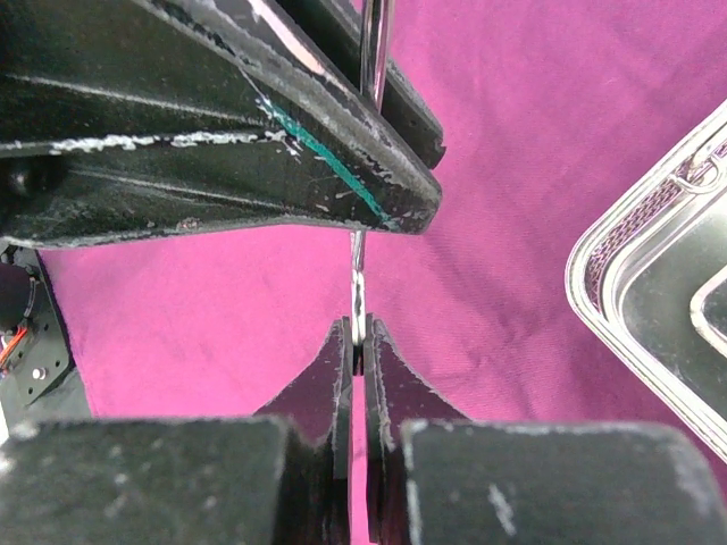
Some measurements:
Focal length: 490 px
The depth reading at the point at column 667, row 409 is 23.0cm.
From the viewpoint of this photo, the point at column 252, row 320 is 34.8cm away.
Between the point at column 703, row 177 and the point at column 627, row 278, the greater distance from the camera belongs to the point at column 627, row 278.
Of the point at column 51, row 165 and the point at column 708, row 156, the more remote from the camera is the point at column 708, row 156.
